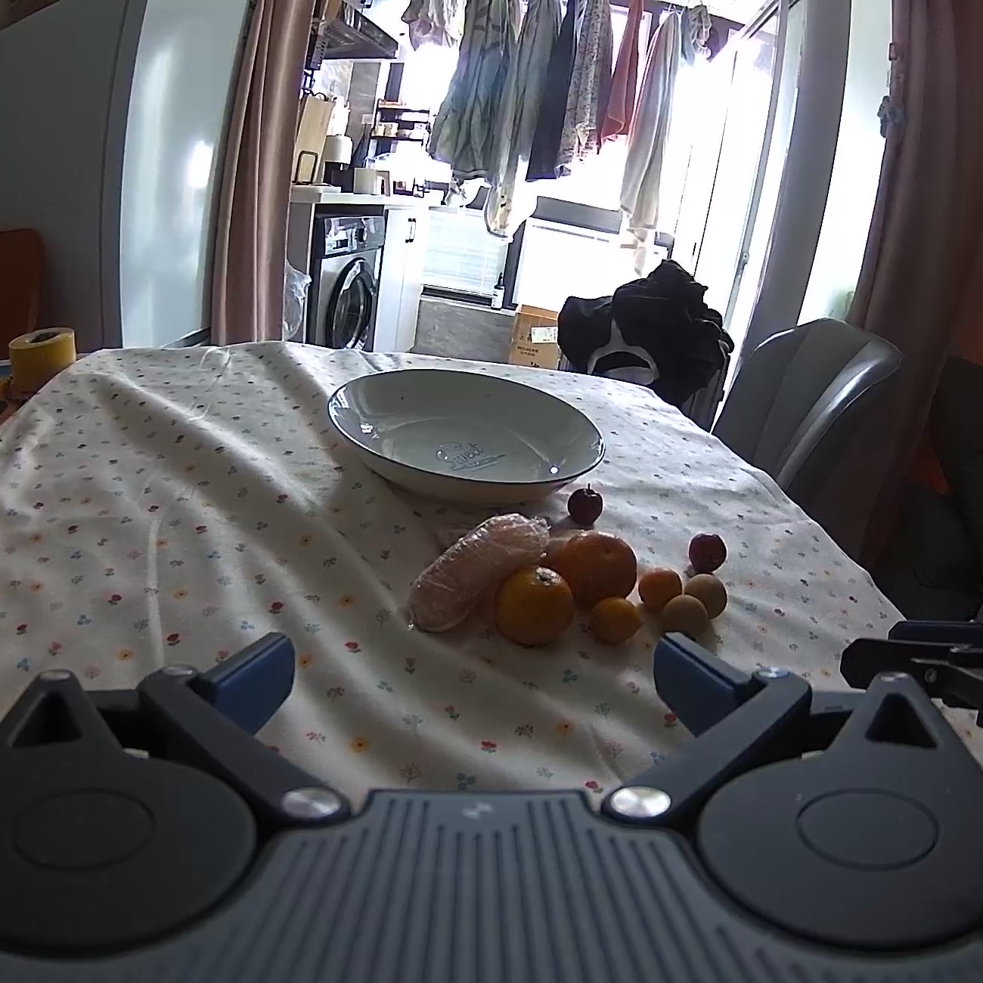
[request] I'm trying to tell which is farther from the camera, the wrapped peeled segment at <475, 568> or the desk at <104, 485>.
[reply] The desk is more distant.
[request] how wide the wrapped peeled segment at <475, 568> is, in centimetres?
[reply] That'd be about 3 centimetres.
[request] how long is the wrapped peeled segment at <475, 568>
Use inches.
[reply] It's about 3 inches long.
